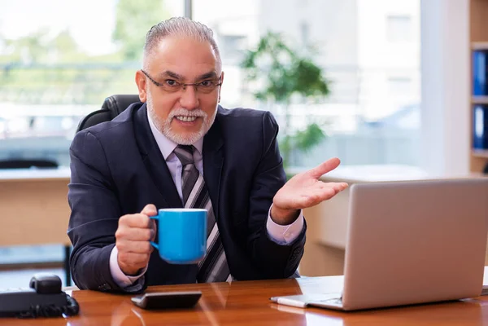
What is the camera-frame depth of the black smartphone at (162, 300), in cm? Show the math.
Opposite edges: (131, 300), (200, 298)
Real size across the line of sight ≈ 12.8 cm
Apparent size = sqrt((200 - 131)^2 + (300 - 298)^2) = 69 px
Focal length ≈ 1230 px
Distance from the camera = focal length * real size / apparent size = 1230 * 12.8 / 69 = 228.2 cm
